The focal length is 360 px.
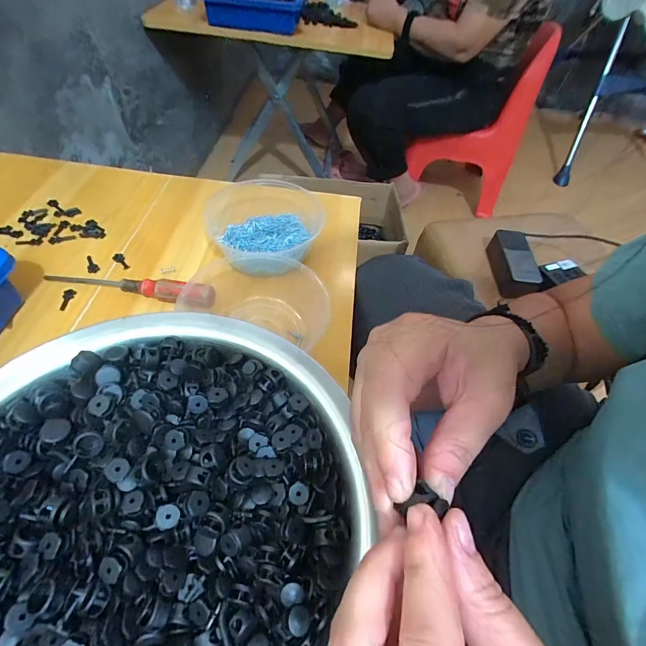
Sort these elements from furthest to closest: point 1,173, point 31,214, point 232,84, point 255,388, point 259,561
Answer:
1. point 232,84
2. point 1,173
3. point 31,214
4. point 255,388
5. point 259,561

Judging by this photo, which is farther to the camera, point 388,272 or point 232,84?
point 232,84

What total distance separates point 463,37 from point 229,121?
0.871 m

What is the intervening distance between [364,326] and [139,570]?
0.351m

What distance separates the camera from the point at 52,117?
713 mm

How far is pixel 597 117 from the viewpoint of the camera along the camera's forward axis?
175.3 centimetres

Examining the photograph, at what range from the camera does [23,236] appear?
0.458m

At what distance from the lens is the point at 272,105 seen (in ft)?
4.299

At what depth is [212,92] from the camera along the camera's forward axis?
1215 millimetres

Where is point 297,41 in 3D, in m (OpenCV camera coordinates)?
(-0.066, -0.742, 0.947)

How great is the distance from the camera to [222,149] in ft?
5.083

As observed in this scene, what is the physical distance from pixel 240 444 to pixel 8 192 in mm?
631

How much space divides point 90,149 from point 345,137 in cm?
99.5

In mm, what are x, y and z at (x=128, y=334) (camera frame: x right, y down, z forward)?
(-153, 9, 283)

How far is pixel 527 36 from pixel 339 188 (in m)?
0.671

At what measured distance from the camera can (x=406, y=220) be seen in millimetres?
1490

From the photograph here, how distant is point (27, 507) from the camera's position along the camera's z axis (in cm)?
21.3

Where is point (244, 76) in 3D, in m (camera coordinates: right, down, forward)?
(-0.249, -0.784, 1.141)

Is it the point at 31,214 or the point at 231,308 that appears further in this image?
the point at 31,214

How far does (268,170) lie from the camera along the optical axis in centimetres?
173.8

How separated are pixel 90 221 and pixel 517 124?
4.719ft

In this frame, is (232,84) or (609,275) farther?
(232,84)

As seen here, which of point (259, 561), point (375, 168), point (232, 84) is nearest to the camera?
point (259, 561)
